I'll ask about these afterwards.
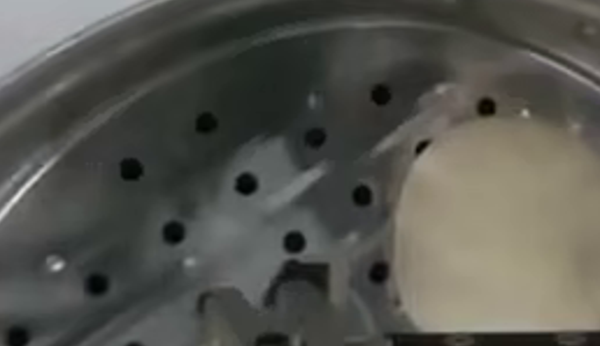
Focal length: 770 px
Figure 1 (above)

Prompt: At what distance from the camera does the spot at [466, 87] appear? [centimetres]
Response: approximately 25.2 cm

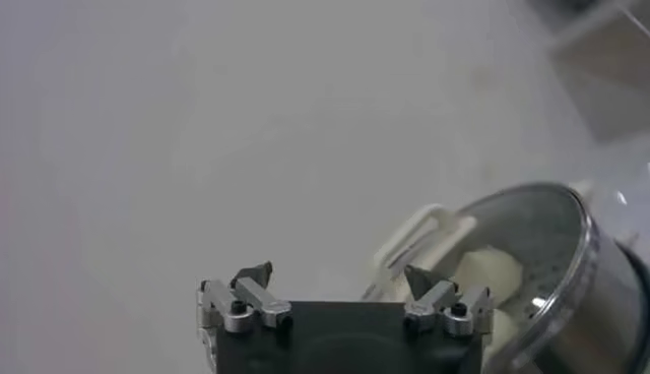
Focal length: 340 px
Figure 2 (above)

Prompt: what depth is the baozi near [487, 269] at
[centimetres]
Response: approximately 44.5 cm

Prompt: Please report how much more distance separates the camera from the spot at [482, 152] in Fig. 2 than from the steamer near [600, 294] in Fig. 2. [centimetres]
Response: approximately 45.3 cm

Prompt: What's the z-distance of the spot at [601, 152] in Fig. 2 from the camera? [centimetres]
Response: approximately 77.8 cm

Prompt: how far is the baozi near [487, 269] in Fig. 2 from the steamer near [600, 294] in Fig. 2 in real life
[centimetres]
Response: approximately 16.3 cm

